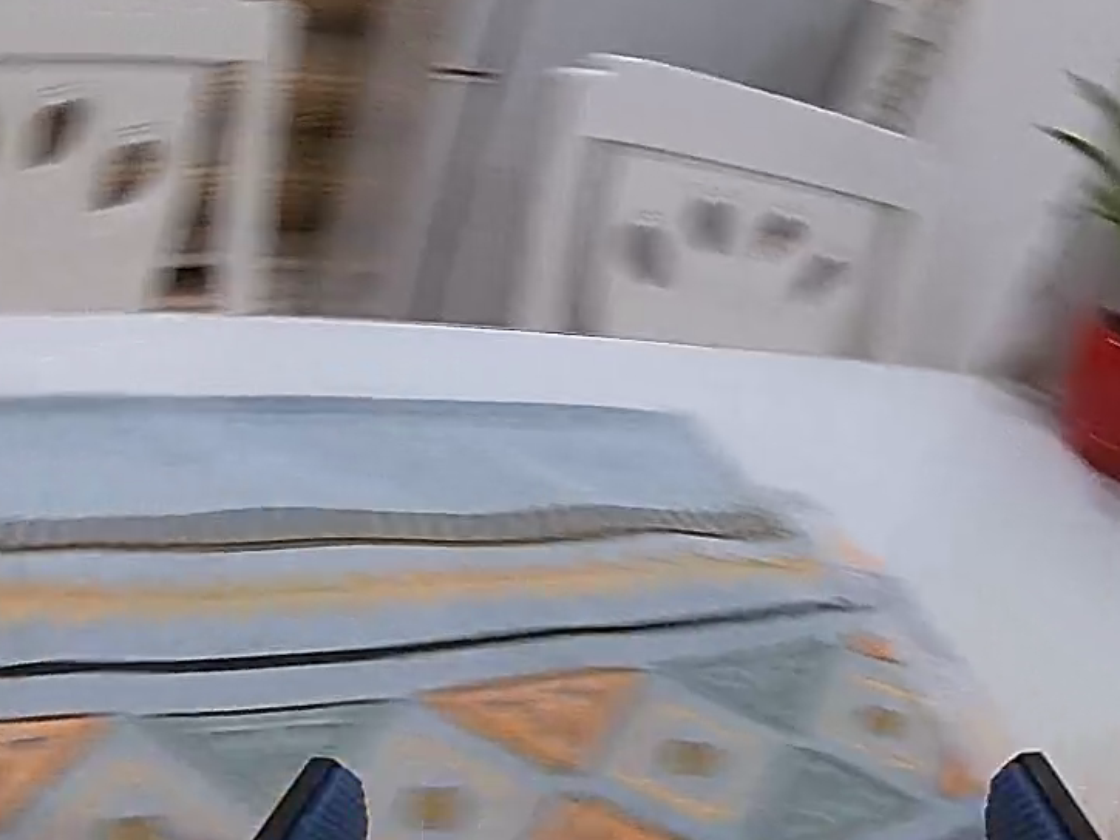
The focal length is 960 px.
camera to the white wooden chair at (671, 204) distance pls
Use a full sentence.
The depth of the white wooden chair at (671, 204) is 69.6cm.
